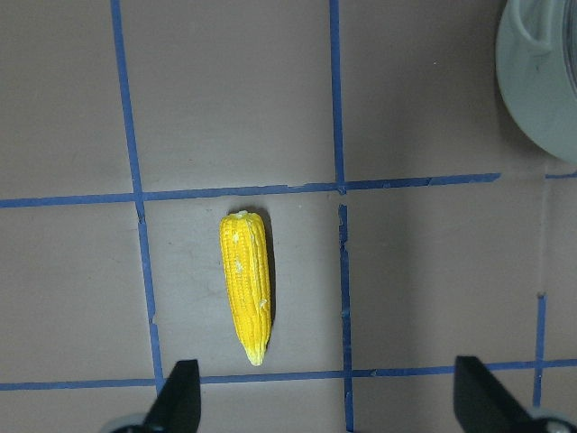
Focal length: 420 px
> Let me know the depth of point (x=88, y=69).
about 467mm
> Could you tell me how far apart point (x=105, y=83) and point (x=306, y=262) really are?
about 309mm
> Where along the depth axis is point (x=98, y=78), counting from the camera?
about 469mm
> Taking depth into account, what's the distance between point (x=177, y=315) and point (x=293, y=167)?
about 234mm
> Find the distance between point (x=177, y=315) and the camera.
about 519mm
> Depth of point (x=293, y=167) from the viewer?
about 485mm
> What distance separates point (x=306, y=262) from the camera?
about 506mm
